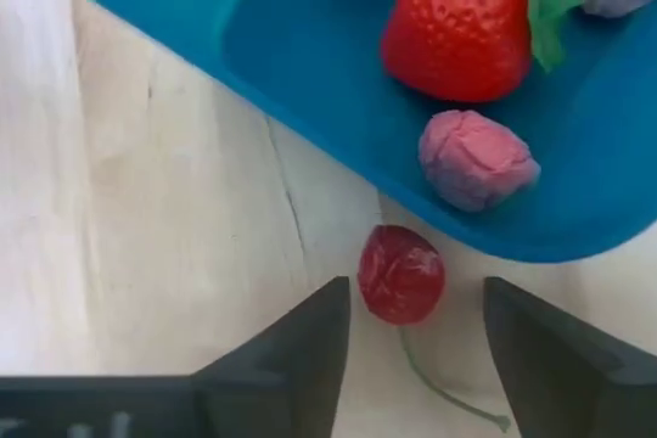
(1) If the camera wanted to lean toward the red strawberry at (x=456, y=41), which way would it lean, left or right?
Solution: right
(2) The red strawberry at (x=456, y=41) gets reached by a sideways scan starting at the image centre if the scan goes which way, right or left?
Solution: right
